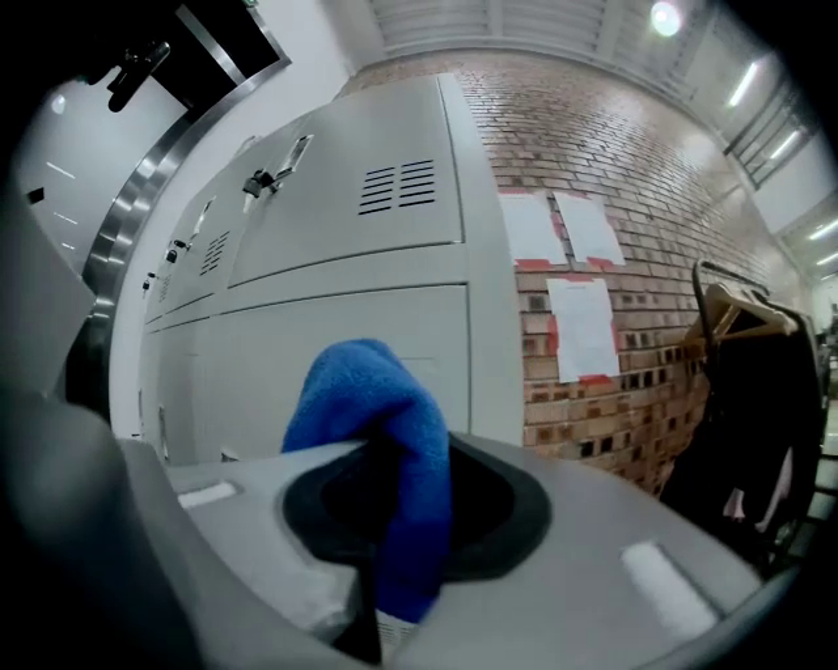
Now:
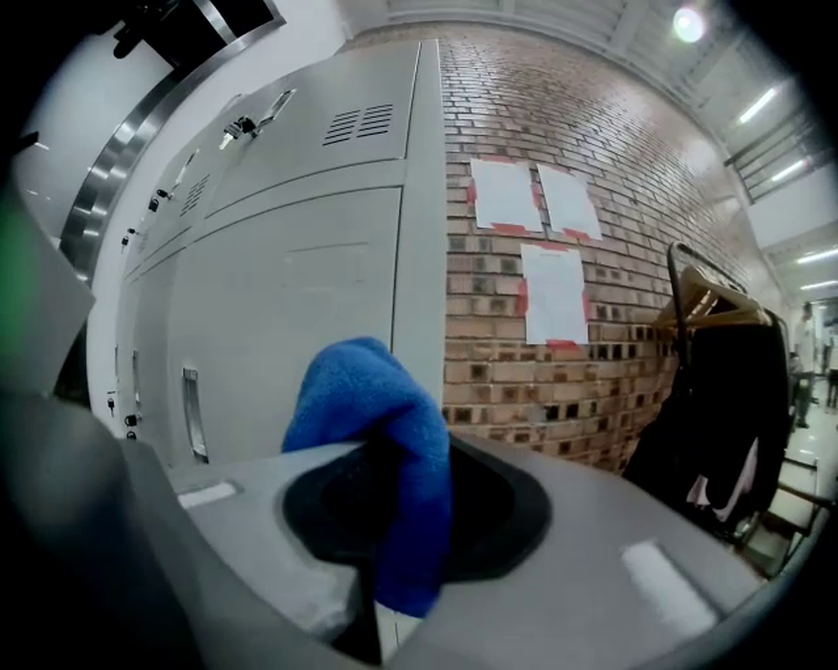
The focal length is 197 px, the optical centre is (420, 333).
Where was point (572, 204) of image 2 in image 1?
[593, 231]
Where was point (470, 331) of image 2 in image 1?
hidden
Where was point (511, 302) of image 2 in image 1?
[542, 341]
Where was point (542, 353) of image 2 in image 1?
[575, 391]
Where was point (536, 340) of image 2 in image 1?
[569, 378]
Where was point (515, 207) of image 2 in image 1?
[537, 240]
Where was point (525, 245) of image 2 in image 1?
[551, 279]
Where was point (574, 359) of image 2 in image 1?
[606, 392]
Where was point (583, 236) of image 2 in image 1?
[606, 263]
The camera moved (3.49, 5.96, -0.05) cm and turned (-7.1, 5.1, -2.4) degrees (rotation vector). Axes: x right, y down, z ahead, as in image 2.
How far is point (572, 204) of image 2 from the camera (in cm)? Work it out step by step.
Same point in image 1: (593, 231)
Lens distortion: too large to triangulate
Depth by eye ≈ 53.6 cm
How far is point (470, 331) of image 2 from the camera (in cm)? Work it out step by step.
Same point in image 1: hidden, so can't triangulate
Depth by eye ≈ 53.7 cm
